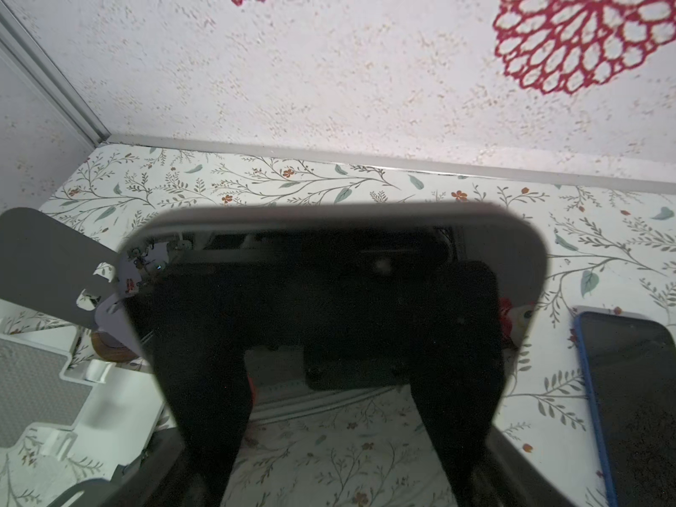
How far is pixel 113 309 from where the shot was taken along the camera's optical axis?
0.193 metres

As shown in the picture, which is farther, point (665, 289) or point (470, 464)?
point (665, 289)

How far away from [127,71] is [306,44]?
299 millimetres

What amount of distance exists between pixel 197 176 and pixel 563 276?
487 mm

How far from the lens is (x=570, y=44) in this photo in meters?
0.282

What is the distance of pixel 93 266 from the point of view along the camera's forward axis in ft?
0.856

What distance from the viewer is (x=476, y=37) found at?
296 mm

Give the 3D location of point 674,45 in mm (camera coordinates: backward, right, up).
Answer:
(-264, 321, 186)

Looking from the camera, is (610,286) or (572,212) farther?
(572,212)

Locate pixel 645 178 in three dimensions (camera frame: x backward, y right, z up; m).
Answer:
(-0.362, 0.398, 0.091)

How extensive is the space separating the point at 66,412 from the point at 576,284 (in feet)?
1.551

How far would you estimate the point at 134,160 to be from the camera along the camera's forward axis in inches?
18.40

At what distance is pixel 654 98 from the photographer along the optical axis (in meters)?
0.301

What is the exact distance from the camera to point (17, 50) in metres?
0.416

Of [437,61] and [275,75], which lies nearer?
[437,61]

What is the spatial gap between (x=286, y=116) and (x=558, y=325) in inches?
16.53

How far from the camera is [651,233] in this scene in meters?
0.305
